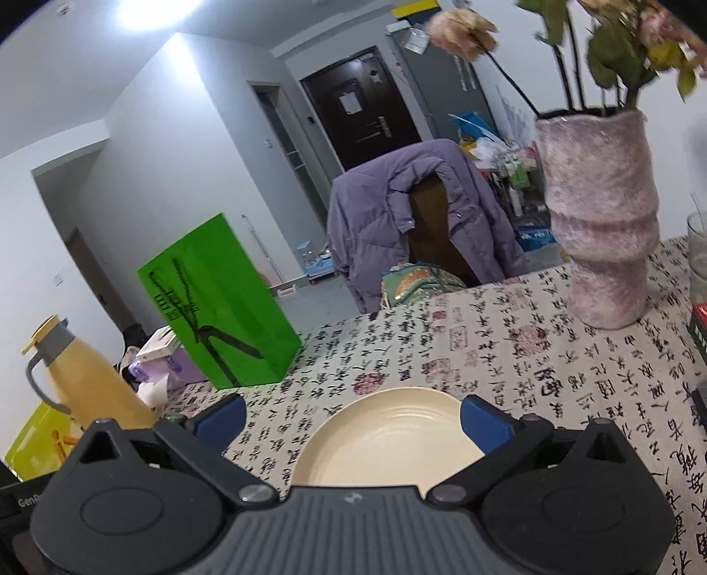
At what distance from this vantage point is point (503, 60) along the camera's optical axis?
118.9cm

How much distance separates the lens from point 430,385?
0.375m

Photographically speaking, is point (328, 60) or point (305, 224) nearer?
point (305, 224)

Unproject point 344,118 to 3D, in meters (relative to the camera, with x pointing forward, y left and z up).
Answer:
(3.922, 0.136, 2.766)

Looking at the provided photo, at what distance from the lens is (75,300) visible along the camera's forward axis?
2.018m

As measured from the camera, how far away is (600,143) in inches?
7.50

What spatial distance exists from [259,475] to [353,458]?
12.9 centimetres

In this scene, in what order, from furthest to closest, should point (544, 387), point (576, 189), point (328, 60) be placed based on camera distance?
point (328, 60) > point (544, 387) > point (576, 189)

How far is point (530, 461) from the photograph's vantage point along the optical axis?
0.068 metres

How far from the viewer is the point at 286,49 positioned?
3.193 metres

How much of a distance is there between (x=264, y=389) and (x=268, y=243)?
2.479 metres

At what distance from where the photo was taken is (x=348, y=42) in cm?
320.5

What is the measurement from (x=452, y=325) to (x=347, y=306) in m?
1.846

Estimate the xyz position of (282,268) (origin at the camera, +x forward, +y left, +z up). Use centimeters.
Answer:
(291.1, 64.9, 45.9)

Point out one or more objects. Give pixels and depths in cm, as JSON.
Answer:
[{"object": "calligraphy-print counter", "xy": [508, 354], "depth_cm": 35.5}, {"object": "pink vase", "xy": [601, 221], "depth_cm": 23.0}]

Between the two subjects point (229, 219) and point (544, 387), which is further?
point (229, 219)

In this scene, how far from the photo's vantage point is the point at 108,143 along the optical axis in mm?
2364

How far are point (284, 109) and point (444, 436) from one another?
4166 millimetres
